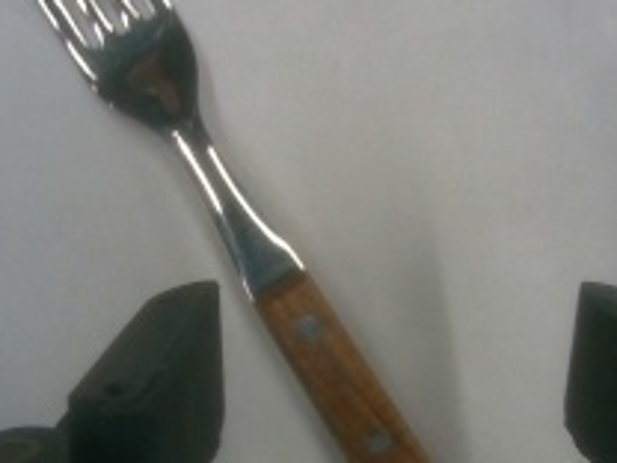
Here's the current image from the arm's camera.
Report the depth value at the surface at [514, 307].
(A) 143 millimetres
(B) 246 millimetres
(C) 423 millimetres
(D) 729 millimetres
(A) 143 millimetres
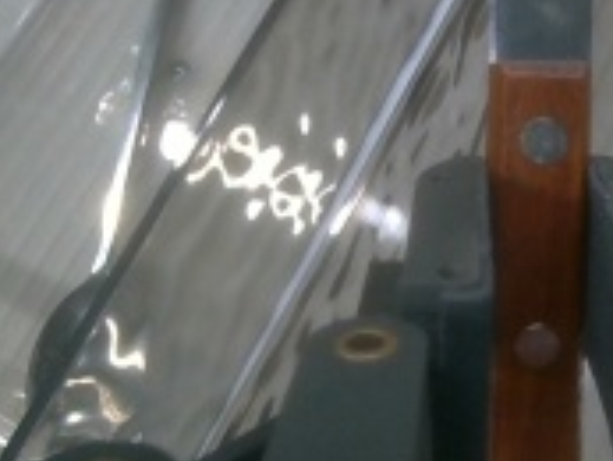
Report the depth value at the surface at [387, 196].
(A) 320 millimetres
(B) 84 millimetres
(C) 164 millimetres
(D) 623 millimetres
(C) 164 millimetres
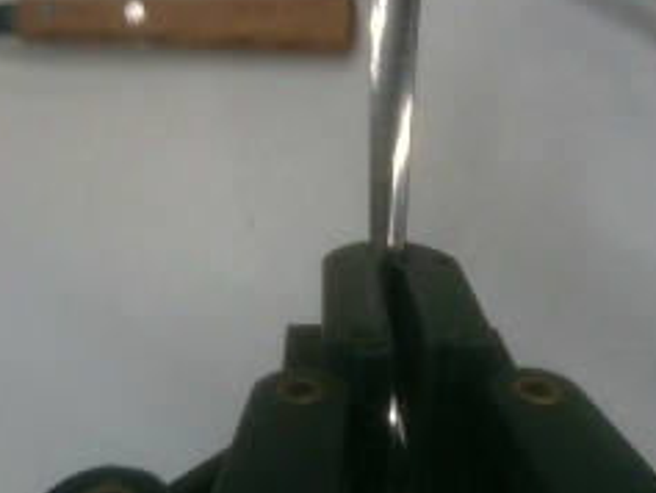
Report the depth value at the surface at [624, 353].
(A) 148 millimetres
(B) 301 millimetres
(A) 148 millimetres
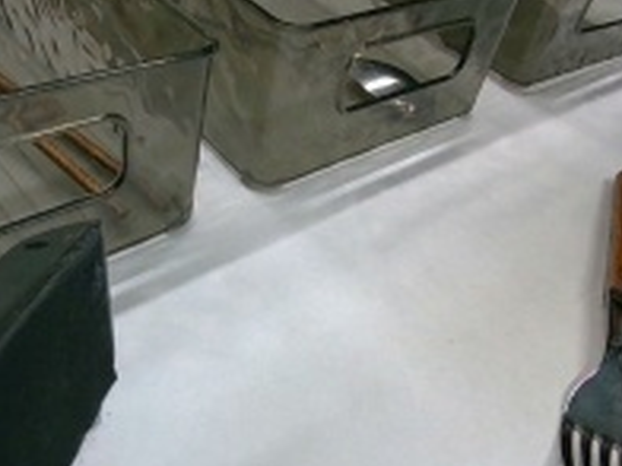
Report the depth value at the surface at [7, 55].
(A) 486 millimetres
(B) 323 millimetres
(B) 323 millimetres
